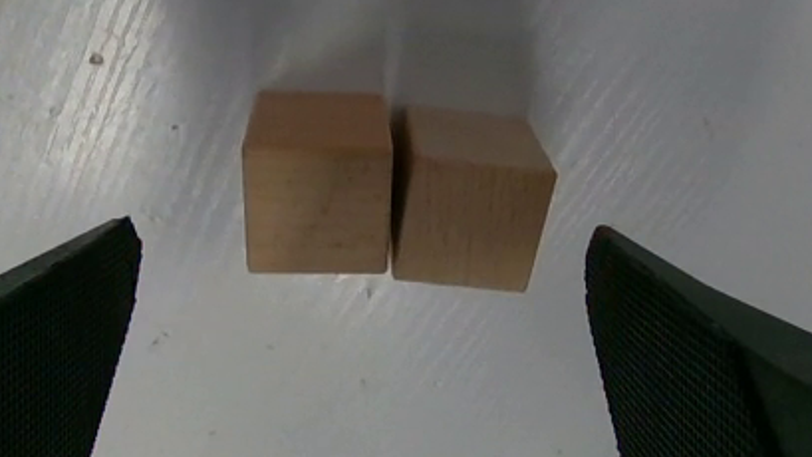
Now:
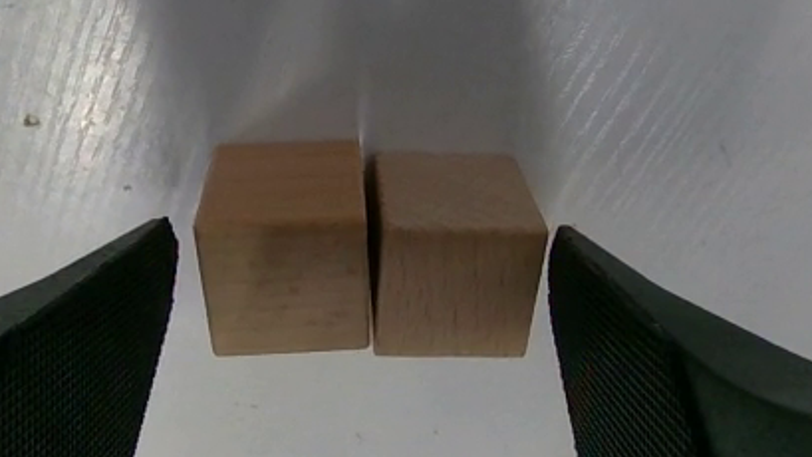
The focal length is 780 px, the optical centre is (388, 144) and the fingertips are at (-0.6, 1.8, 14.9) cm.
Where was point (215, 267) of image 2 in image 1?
[256, 184]
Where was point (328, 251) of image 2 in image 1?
[357, 177]
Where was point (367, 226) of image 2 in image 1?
[393, 158]
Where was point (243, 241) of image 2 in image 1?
[282, 161]
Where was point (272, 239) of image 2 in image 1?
[308, 162]
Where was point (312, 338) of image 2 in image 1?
[336, 261]
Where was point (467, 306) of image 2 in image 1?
[481, 238]
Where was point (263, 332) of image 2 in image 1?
[292, 251]
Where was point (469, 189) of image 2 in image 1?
[485, 137]
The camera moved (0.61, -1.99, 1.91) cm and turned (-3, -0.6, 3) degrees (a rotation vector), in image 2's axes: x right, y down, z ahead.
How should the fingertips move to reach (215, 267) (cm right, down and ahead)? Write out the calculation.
Same point in image 1: (256, 184)
Lens distortion: small
Without the rotation = (256, 184) rotated by (3, 0.6, -3) degrees = (266, 150)
Disparity in y = 150 - 267 = -117 px
Pixels from centre = 150 - 144 = 6 px
Depth = (focal length × move down - pixels from centre × move ahead) / disparity = (780 × (-1.99) - 6 × 1.91) / (-117) = (-1552.2 - 11.46) / (-117) = -1563.66 / (-117) = 13.4 cm
Right of the camera = (x - centre x) × depth / focal length = (215 - 388) × 13.4 / 780 = -3.0 cm
Down from the camera = (y - centre y) × depth / focal length = (267 - 144) × 13.4 / 780 = 2.1 cm
Offset = (right, down, depth) - fingertips = (-3.0, 2.1, 13.4) - (-0.6, 1.8, 14.9) = (-2.4, 0.3, -1.5) cm
Between the fingers? maybe
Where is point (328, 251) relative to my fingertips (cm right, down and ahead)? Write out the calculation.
Same point in image 1: (357, 177)
Lens distortion: small
Without the rotation = (357, 177) rotated by (3, 0.6, -3) degrees = (366, 138)
Disparity in y = 138 - 251 = -113 px
Pixels from centre = 138 - 144 = -6 px
Depth = (focal length × move down - pixels from centre × move ahead) / disparity = (780 × (-1.99) - (-6) × 1.91) / (-113) = (-1552.2 - (-11.46)) / (-113) = -1540.74 / (-113) = 13.6 cm
Right of the camera = (x - centre x) × depth / focal length = (328 - 388) × 13.6 / 780 = -1.0 cm
Down from the camera = (y - centre y) × depth / focal length = (251 - 144) × 13.6 / 780 = 1.9 cm
Offset = (right, down, depth) - fingertips = (-1.0, 1.9, 13.6) - (-0.6, 1.8, 14.9) = (-0.4, 0.1, -1.3) cm
Between the fingers? yes
